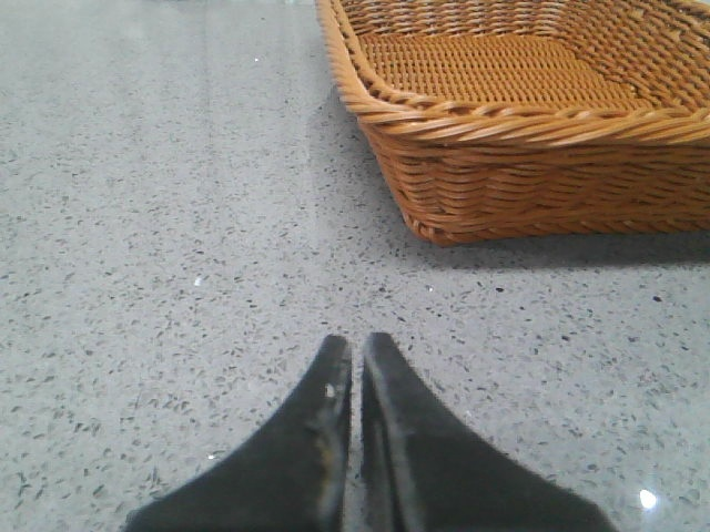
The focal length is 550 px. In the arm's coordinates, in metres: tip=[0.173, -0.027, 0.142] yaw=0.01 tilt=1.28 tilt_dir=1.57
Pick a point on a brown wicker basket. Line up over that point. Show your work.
Brown wicker basket: at (516, 119)
Spot straight below the gripper: (340, 495)
Offset right in the picture ≈ 0.048 m
Offset up in the picture ≈ 0.087 m
Picture right, in the arm's axes = (cos(yaw), sin(yaw)) = (cos(0.01), sin(0.01)) = (1.000, 0.010)
Picture up, in the arm's axes = (-sin(yaw), cos(yaw)) = (-0.010, 1.000)
Move = offset right * picture right + offset up * picture up = 0.048 * (1.000, 0.010) + 0.087 * (-0.010, 1.000) = (0.047, 0.087) m
New position = tip + move = (0.173, -0.027) + (0.047, 0.087) = (0.220, 0.060) m
Length of the move = sqrt(0.047^2 + 0.087^2) = 0.099 m
Lined up before moving (within 0.02 m)? 0.099 >= 0.02, so no
